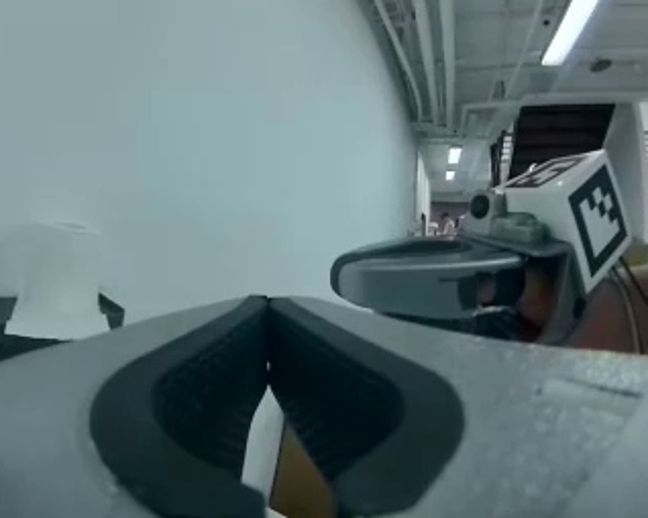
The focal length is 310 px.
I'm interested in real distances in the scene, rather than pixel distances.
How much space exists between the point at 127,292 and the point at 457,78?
343.4 cm

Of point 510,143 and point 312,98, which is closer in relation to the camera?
point 312,98

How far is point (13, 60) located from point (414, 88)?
2.721 metres

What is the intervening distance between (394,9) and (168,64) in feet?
5.763

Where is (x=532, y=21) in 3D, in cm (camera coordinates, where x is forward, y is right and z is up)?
(149.0, 148.8, 140.0)

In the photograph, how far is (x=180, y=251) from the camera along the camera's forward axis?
1.696 feet

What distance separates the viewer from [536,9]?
4.499 ft

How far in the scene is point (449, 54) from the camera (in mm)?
1822

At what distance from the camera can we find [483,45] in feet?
7.029

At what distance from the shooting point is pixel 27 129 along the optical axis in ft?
0.761

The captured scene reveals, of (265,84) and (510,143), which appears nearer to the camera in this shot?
(265,84)

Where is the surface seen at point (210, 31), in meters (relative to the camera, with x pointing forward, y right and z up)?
(0.452, -0.211, 0.429)

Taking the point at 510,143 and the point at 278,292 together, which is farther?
the point at 510,143

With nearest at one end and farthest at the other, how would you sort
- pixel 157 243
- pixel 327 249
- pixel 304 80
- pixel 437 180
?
pixel 157 243
pixel 304 80
pixel 327 249
pixel 437 180

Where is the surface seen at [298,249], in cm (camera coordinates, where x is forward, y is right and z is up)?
(97.5, -7.8, 2.7)

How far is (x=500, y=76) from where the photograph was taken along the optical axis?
2630mm

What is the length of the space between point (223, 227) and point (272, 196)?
0.204 meters

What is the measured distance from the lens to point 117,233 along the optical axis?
38.9cm

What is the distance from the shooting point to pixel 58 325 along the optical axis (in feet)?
0.815

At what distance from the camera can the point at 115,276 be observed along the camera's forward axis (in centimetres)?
40.1

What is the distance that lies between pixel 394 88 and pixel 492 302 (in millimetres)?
2550

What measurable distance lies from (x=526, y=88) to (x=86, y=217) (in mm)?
3836

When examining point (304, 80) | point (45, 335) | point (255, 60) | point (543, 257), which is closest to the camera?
point (543, 257)
